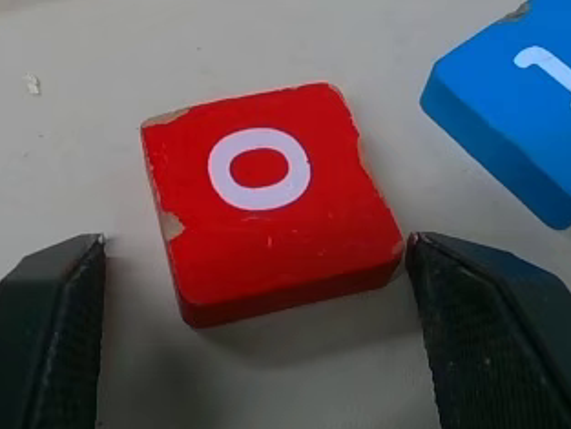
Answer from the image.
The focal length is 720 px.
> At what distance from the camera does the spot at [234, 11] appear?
13.5 centimetres
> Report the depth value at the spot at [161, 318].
10.7 centimetres
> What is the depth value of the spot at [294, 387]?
10.4 centimetres
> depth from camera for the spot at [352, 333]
10.9 centimetres
